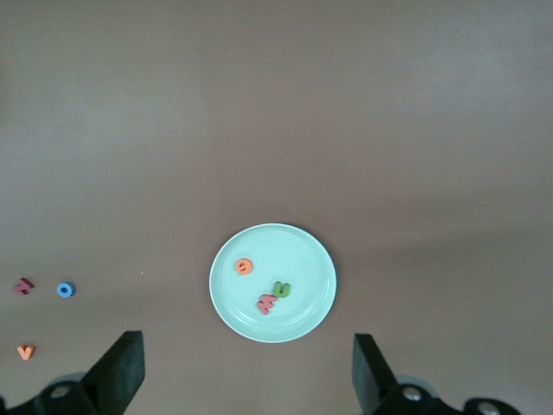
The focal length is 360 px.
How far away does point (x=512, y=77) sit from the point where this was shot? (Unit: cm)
Approx. 52.4 centimeters.

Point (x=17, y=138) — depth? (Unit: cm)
Approx. 54.4 centimeters.

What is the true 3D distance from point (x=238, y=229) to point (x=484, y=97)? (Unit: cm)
Approx. 42.1 centimeters.

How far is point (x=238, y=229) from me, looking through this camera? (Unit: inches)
Approx. 22.3 inches.

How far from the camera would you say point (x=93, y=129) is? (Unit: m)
Approx. 0.541 meters.

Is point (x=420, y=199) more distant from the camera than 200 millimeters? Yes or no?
Yes.

